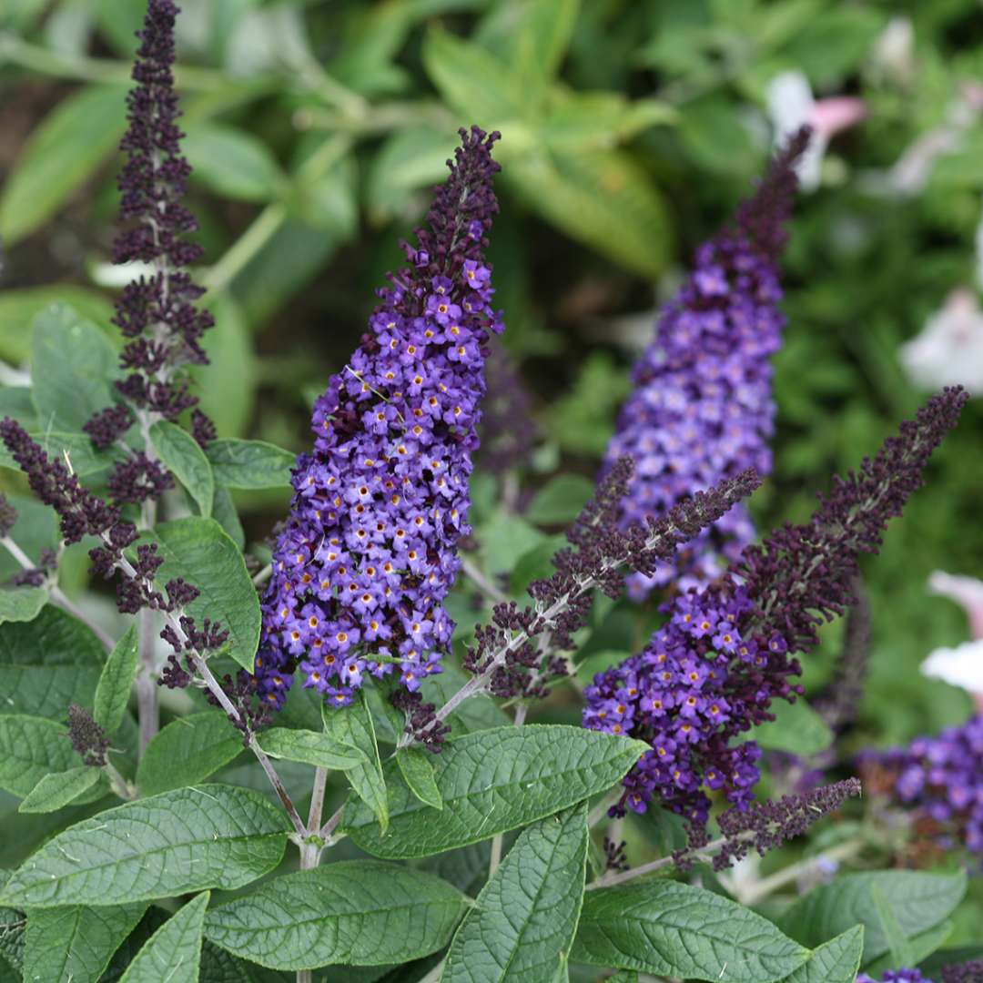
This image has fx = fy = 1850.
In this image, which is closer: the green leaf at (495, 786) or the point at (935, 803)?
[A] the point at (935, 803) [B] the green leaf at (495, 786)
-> [B]
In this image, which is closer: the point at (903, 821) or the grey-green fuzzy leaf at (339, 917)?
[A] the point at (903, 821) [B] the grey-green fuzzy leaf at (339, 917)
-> [B]
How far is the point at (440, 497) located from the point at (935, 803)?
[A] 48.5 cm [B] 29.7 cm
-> [B]
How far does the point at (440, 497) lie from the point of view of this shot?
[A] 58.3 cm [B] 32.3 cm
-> [A]
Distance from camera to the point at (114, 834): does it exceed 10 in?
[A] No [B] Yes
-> [B]
